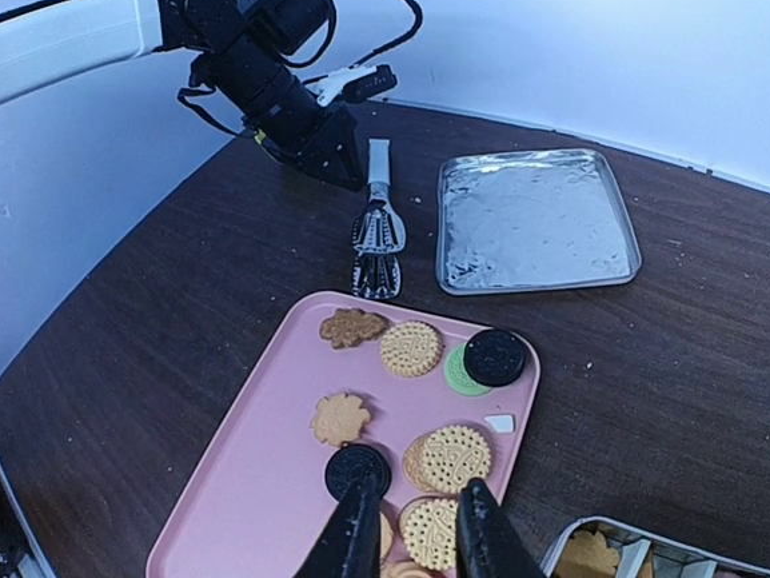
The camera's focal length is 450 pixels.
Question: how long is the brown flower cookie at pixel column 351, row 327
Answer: 5.6 cm or so.

